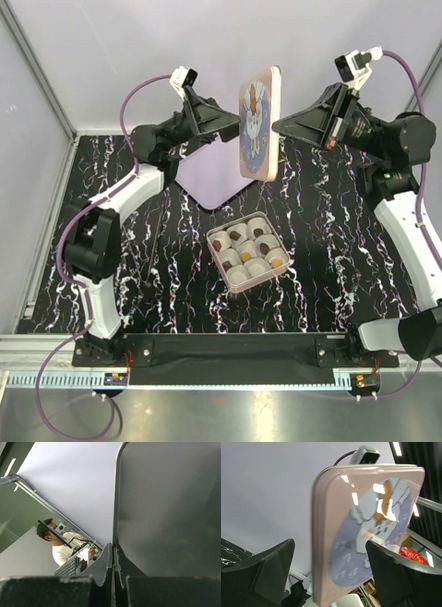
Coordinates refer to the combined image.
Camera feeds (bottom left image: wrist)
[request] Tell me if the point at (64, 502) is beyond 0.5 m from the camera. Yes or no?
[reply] Yes.
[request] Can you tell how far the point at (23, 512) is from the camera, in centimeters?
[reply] Approx. 282.2 cm.
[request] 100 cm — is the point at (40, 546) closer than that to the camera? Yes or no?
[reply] No.
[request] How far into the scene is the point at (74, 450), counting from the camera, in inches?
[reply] Approx. 30.6 in.
